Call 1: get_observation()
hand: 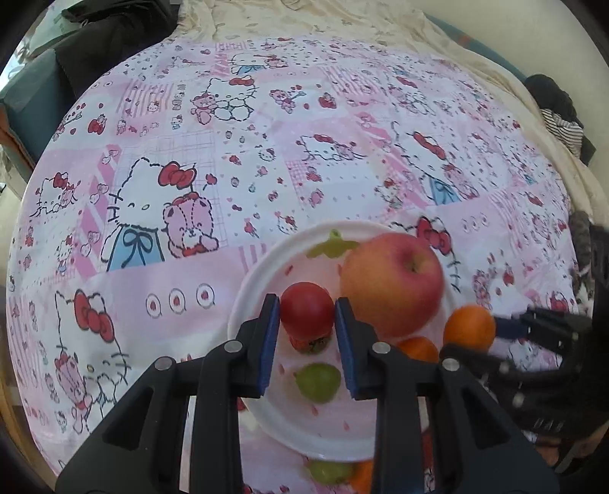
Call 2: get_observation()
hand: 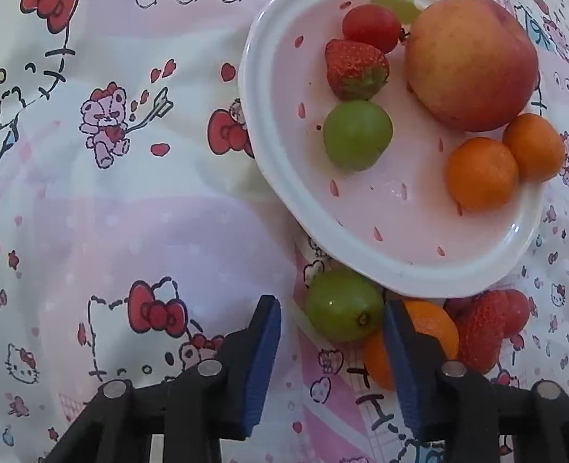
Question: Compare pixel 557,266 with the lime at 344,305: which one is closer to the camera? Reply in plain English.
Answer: Of pixel 557,266 and the lime at 344,305, the lower depth value goes to the lime at 344,305.

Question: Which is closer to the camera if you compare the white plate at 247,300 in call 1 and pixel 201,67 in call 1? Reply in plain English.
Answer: Checking the white plate at 247,300 in call 1 against pixel 201,67 in call 1, the one with less depth is the white plate at 247,300 in call 1.

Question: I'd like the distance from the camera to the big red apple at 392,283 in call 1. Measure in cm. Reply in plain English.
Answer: As far as I can tell, the big red apple at 392,283 in call 1 is 13.4 centimetres from the camera.

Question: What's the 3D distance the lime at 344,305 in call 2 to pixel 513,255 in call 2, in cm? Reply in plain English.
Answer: The Euclidean distance from the lime at 344,305 in call 2 to pixel 513,255 in call 2 measures 10.7 centimetres.

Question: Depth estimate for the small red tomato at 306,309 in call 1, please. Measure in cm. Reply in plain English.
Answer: Seen from the camera, the small red tomato at 306,309 in call 1 lies at a depth of 11.6 centimetres.

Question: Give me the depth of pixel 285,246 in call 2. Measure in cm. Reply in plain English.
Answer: Pixel 285,246 in call 2 appears at a camera distance of 13.5 centimetres.

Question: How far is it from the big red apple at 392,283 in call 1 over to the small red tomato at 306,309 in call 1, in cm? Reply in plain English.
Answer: distance from the big red apple at 392,283 in call 1 to the small red tomato at 306,309 in call 1 is roughly 5.6 centimetres

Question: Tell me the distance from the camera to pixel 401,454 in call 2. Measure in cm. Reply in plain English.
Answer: The distance between the camera and pixel 401,454 in call 2 comes out to 12.3 centimetres.

